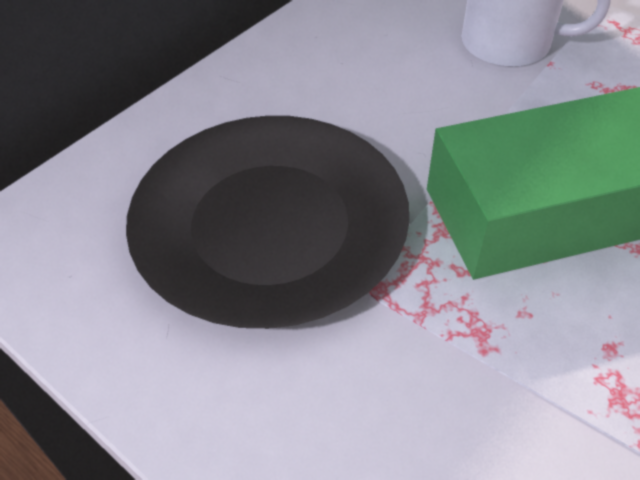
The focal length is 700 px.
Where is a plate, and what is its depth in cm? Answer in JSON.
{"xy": [267, 222], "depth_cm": 48.7}
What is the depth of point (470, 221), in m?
0.44
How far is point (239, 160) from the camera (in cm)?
52.2
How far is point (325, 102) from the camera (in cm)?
57.7
